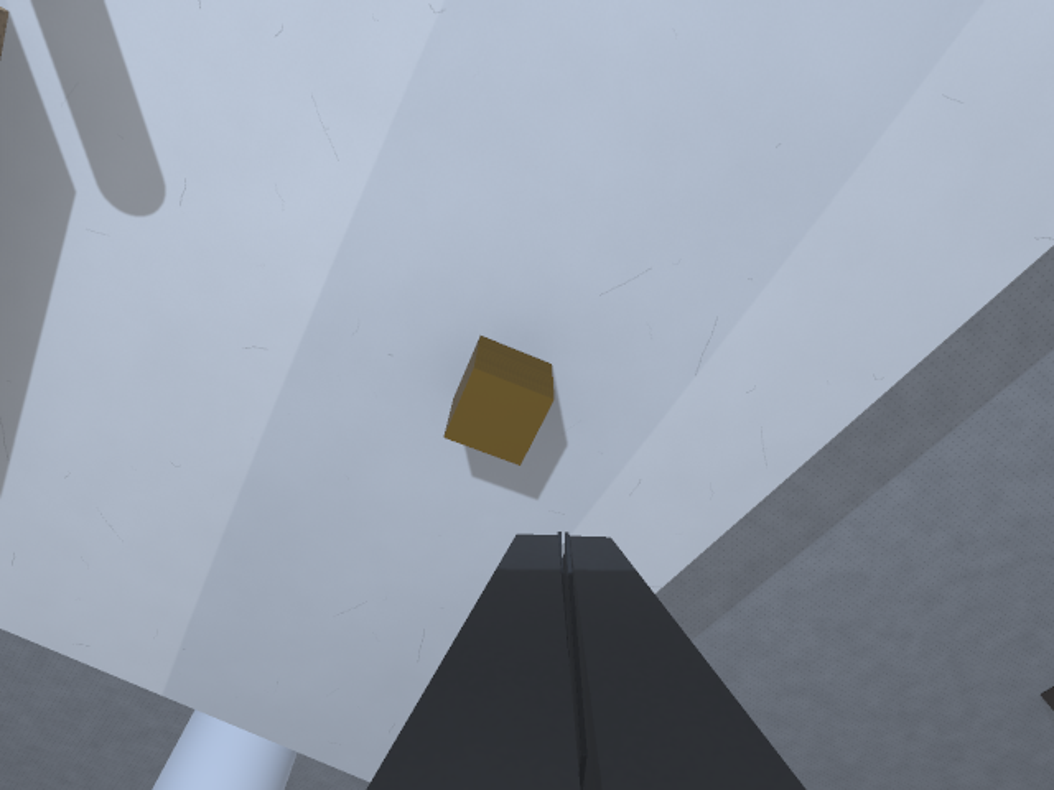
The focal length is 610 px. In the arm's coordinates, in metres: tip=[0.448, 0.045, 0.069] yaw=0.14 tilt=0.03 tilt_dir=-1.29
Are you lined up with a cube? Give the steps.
Cube: pixel (501, 400)
Going straight down, the gripper lands at: (545, 300)
Offset right in the picture ≈ -0.013 m
Offset up in the picture ≈ -0.024 m
Picture right, in the arm's axes = (cos(yaw), sin(yaw)) = (cos(0.14), sin(0.14)) = (0.990, 0.140)
Picture up, in the arm's axes = (-sin(yaw), cos(yaw)) = (-0.140, 0.990)
Move = offset right × picture right + offset up × picture up = -0.013 × (0.990, 0.140) + (-0.024) × (-0.140, 0.990) = (-0.010, -0.026) m
New position = tip + move = (0.448, 0.045) + (-0.010, -0.026) = (0.438, 0.019) m
Distance to move = √((-0.010)² + (-0.026)²) = 0.028 m
Lined up (within 0.02 m)? 0.028 ≥ 0.02, so no
